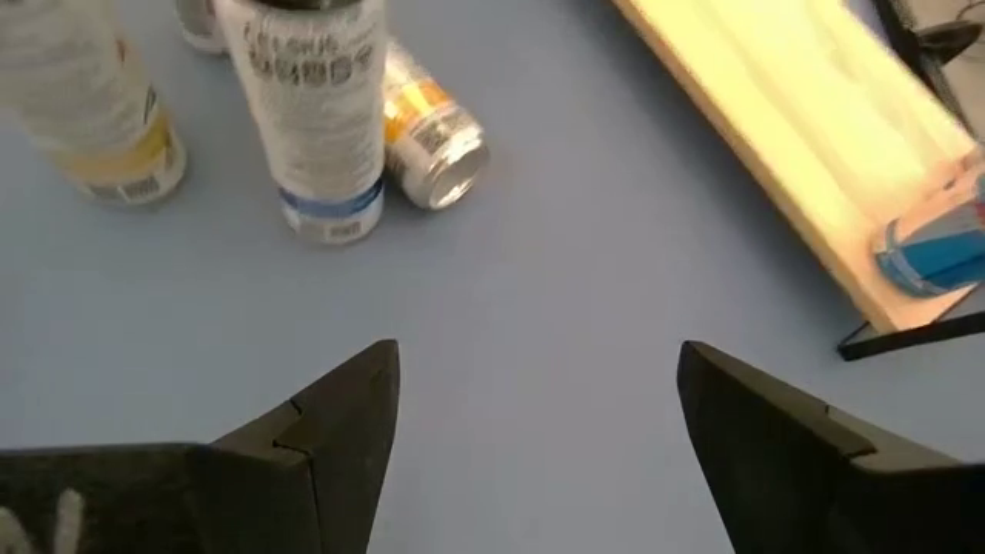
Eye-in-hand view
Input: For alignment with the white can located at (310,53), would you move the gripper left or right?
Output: With respect to the fingers, the white can located at (310,53) is located on the left.
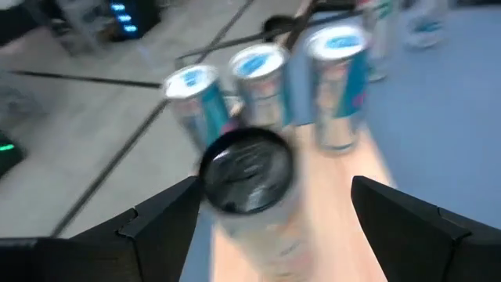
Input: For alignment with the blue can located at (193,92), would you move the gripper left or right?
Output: With respect to the fingers, the blue can located at (193,92) is located on the left.
